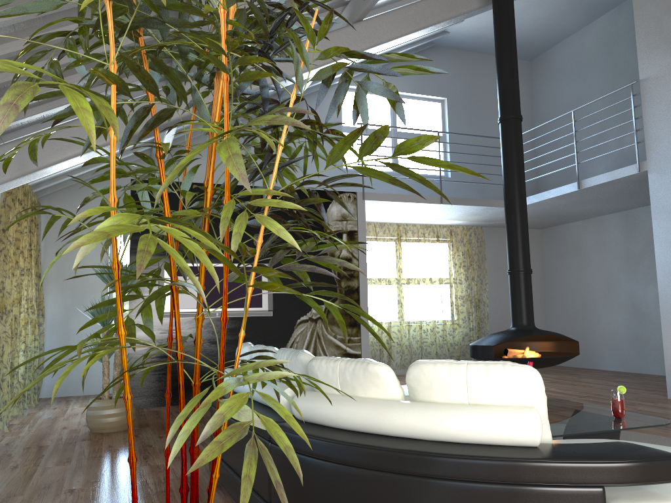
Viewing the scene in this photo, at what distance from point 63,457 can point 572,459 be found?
370cm

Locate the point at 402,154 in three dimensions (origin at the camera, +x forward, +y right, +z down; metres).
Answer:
(1.09, 0.13, -0.18)

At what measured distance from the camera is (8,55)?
396 cm

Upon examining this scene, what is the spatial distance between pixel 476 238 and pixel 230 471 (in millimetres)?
14358

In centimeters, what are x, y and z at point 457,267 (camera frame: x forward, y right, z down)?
(1597, 336, 44)

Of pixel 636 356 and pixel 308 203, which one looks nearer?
pixel 308 203

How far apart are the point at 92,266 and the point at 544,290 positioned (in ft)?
34.2

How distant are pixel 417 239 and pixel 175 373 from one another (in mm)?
9903

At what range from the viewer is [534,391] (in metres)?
1.90

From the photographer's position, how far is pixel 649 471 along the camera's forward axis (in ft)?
5.65

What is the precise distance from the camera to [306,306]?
7.30m

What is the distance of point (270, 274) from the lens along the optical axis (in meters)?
1.04

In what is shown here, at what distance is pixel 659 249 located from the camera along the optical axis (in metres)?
6.32

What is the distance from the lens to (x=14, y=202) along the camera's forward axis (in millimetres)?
15143

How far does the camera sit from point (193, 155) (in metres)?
0.93

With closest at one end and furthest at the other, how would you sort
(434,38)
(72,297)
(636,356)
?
(72,297), (636,356), (434,38)

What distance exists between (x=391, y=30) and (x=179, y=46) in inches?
212

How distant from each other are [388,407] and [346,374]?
9.9 inches

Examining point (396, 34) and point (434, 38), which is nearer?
point (396, 34)

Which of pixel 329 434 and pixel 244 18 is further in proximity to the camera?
pixel 329 434

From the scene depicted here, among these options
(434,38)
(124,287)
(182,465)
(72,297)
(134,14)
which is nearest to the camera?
(134,14)

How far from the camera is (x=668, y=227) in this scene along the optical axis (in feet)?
20.4

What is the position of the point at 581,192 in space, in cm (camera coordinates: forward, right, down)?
(758, 321, -77)
